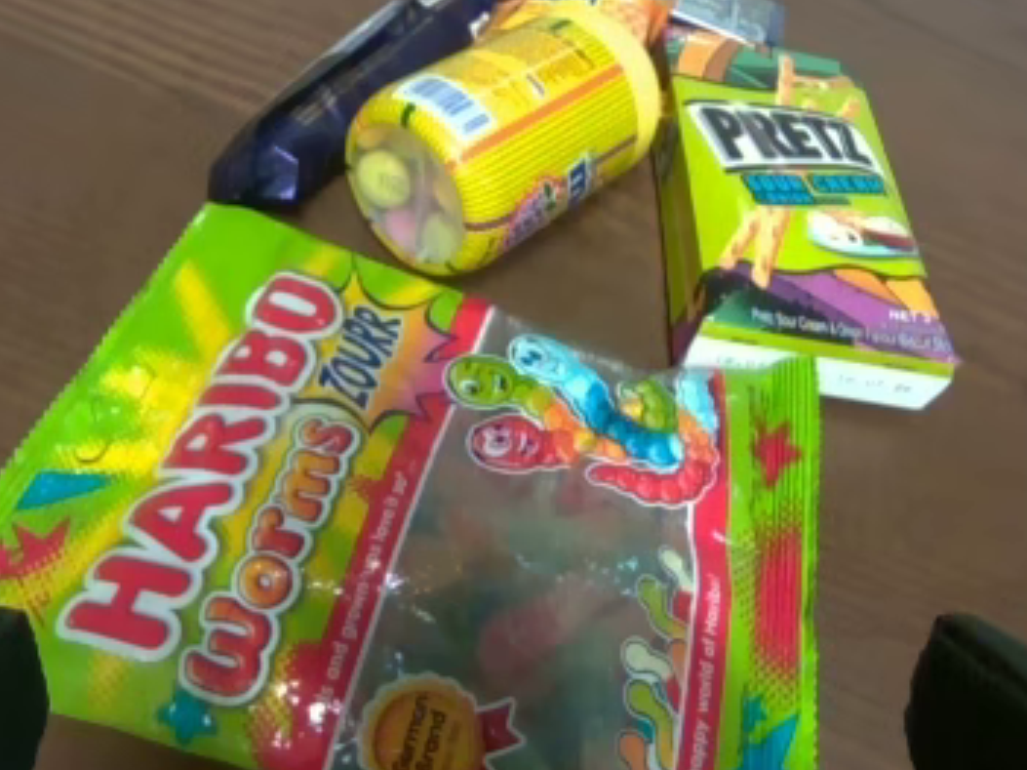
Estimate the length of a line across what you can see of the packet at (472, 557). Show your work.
Physical size ~ 18.5 cm
Edge pixels: (29, 436), (813, 650)
Apparent size = sqrt((813 - 29)**2 + (650 - 436)**2) = 813 px
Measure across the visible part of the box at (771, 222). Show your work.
Physical size ~ 7.7 cm
Edge pixels: (664, 233), (903, 210)
Apparent size = sqrt((903 - 664)**2 + (233 - 210)**2) = 240 px
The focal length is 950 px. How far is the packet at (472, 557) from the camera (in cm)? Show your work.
Distance from the camera = focal length * physical size / apparent size = 950 * 18.5 / 813 = 21.6 cm
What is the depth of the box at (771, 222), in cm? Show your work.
Distance from the camera = focal length * physical size / apparent size = 950 * 7.7 / 240 = 30.5 cm
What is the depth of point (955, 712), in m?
0.088
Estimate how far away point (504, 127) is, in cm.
25.6
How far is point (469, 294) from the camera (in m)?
0.286
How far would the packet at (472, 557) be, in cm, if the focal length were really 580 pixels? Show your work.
Distance from the camera = focal length * physical size / apparent size = 580 * 18.5 / 813 = 13.2 cm
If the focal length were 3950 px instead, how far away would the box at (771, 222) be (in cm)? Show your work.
Distance from the camera = focal length * physical size / apparent size = 3950 * 7.7 / 240 = 126.7 cm
